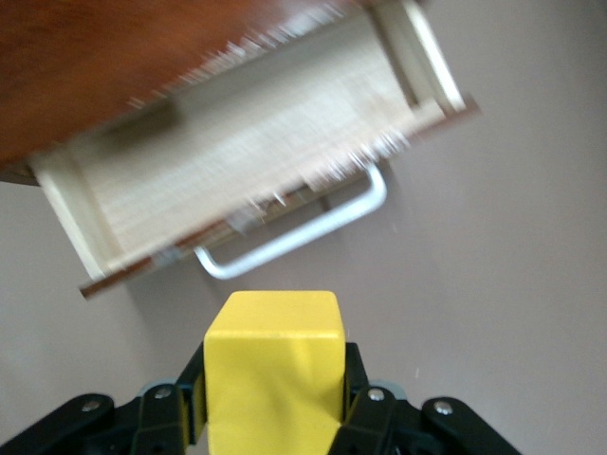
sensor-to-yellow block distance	5.1 in
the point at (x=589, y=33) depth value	18.5 in
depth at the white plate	Not in view
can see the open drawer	Yep
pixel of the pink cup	Not in view
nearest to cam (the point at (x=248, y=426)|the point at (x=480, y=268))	The point at (x=248, y=426)
